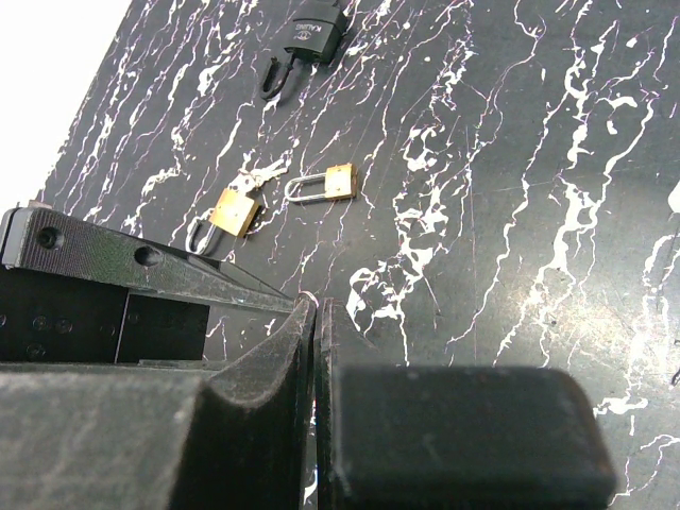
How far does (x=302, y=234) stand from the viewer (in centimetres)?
39.2

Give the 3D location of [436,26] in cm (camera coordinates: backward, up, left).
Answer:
(-38.1, 21.4, -8.8)

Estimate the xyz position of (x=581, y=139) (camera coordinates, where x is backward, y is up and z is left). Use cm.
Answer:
(-30.0, 8.6, -17.5)

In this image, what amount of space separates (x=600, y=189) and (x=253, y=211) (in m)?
0.30

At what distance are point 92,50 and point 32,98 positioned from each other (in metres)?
0.12

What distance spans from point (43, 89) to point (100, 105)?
0.09m

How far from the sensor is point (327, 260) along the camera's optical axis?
1.219ft

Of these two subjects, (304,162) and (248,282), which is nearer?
(248,282)

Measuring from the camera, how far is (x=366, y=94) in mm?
398

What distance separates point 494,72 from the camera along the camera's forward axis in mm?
343

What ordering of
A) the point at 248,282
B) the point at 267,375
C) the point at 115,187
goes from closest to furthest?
the point at 267,375 → the point at 248,282 → the point at 115,187

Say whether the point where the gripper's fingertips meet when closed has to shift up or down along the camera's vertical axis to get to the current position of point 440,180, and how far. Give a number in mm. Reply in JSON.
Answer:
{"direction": "up", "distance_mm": 81}

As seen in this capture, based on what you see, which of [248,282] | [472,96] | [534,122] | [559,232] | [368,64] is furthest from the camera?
[368,64]

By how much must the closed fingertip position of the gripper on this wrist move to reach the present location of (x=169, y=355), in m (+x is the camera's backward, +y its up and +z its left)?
(-0.051, -0.030, 0.075)

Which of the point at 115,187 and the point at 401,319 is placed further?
the point at 115,187

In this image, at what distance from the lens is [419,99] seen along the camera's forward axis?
1.215 feet

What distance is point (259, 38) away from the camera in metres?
0.49

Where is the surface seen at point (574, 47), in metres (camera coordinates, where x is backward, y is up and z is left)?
(-0.319, 0.163, -0.180)

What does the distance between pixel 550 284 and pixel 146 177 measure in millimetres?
470

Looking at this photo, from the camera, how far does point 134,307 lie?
0.606 feet

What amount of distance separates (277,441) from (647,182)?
311 millimetres

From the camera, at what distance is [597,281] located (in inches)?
10.79

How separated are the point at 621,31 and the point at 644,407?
0.27 metres

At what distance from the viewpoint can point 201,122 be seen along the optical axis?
49.8 centimetres

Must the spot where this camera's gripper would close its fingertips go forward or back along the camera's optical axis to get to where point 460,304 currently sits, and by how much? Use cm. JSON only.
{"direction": "forward", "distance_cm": 16.1}

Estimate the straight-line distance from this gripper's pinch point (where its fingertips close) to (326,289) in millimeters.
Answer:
216
